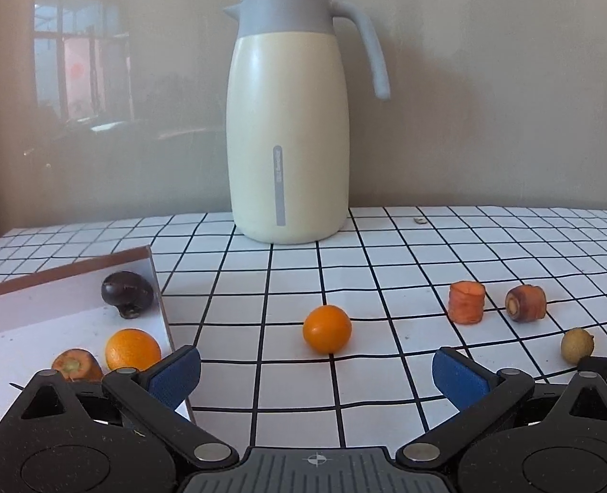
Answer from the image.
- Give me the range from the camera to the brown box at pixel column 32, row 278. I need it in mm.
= 238
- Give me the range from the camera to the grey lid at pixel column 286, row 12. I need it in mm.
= 286
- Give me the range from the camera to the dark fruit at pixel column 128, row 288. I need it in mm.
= 247
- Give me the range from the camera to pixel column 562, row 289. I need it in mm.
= 279
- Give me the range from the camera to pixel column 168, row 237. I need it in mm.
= 405
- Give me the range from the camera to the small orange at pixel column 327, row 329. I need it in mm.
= 220
